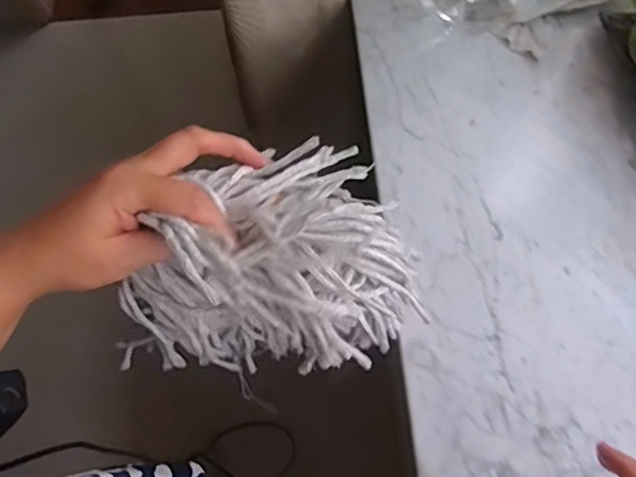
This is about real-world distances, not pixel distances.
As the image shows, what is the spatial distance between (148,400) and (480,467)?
0.563 metres

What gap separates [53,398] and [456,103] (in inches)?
27.38

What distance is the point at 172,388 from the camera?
92.0 cm

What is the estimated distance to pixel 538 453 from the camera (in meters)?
0.522

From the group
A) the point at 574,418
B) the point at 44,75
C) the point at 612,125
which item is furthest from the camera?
the point at 44,75

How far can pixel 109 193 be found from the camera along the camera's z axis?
1.133ft

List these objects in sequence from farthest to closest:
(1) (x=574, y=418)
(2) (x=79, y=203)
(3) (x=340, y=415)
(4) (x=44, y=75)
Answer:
(4) (x=44, y=75)
(3) (x=340, y=415)
(1) (x=574, y=418)
(2) (x=79, y=203)

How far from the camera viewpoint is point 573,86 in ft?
2.232

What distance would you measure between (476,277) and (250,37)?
464mm

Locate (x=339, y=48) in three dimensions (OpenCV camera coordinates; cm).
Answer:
(3.1, -26.4, 81.2)

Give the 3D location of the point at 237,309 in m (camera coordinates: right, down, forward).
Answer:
(-0.051, 0.046, 0.389)

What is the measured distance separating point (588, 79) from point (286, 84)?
1.360 ft

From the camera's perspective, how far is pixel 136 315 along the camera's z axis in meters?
0.458

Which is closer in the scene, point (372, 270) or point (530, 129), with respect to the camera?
point (372, 270)

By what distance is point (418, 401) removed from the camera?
54.9 cm

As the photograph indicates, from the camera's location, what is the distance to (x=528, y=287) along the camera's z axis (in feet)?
1.897

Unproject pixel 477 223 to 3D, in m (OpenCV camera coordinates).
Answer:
(0.171, -0.017, 0.615)

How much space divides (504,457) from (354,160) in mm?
320

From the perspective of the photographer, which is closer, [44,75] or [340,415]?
[340,415]

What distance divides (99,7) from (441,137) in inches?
69.40

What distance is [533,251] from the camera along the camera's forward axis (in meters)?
0.598

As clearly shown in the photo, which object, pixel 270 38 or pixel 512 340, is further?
pixel 270 38

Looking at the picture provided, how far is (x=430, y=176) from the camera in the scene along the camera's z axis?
0.639 meters
